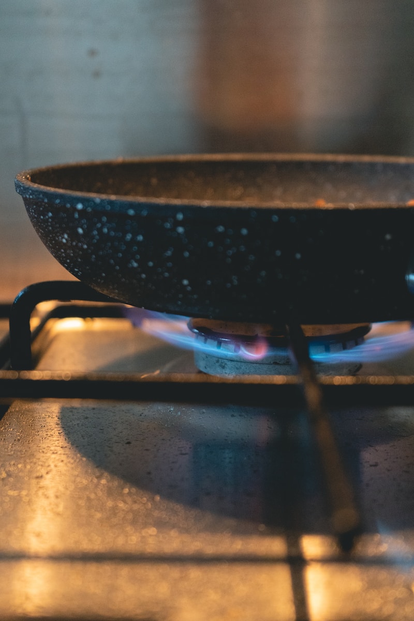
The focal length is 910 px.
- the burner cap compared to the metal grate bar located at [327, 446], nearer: The metal grate bar
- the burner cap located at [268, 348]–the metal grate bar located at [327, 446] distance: 14cm
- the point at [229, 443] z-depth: 40cm
